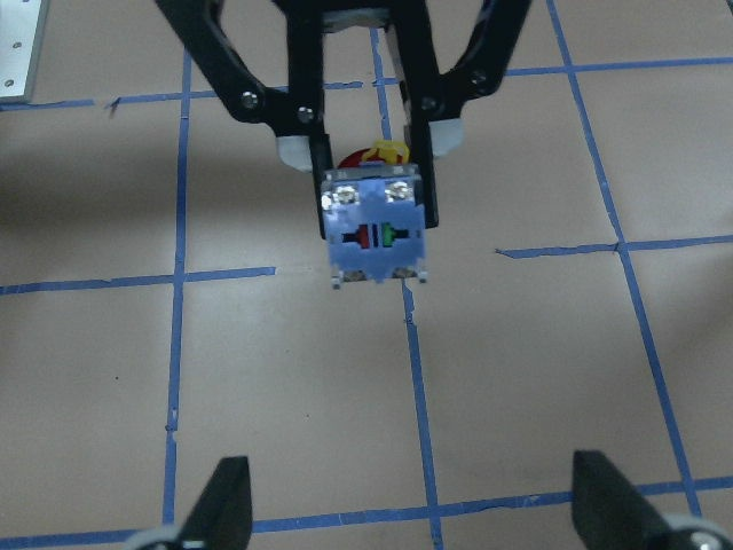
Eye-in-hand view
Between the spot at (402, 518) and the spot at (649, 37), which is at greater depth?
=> spot at (649, 37)
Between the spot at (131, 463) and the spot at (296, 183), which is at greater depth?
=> spot at (296, 183)
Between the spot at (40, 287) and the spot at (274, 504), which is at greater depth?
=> spot at (40, 287)
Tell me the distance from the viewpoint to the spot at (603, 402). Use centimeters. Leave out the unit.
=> 51.8
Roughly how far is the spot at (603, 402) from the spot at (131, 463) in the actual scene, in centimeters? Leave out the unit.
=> 45.3
